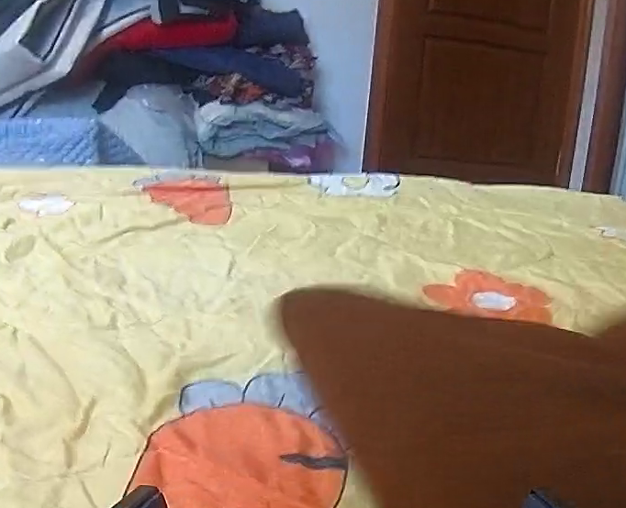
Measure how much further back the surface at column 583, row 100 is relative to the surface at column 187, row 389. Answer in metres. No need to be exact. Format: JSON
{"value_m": 2.2}
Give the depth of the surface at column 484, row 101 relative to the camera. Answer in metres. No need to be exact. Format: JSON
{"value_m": 2.6}
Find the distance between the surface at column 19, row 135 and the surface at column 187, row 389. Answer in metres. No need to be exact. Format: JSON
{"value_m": 0.8}
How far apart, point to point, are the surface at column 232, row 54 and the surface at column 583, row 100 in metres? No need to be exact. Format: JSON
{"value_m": 1.4}
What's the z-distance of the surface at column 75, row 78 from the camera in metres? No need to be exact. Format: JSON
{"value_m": 1.9}
